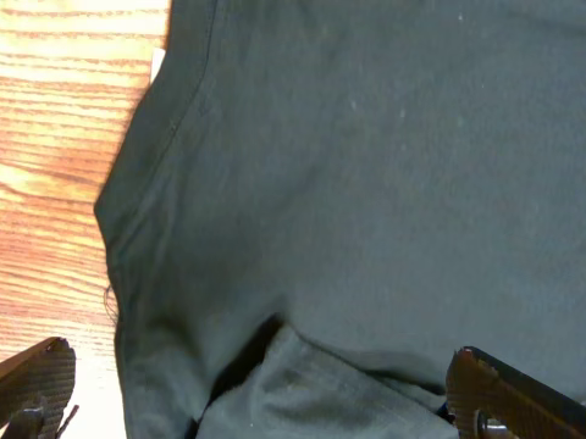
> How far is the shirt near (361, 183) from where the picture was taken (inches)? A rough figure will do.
Roughly 9in
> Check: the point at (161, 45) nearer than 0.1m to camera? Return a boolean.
False
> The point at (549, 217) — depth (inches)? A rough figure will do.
Roughly 10in
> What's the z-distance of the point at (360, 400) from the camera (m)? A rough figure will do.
Roughly 0.26m
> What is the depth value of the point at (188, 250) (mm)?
Roughly 213mm
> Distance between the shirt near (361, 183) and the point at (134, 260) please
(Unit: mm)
Roughly 132mm
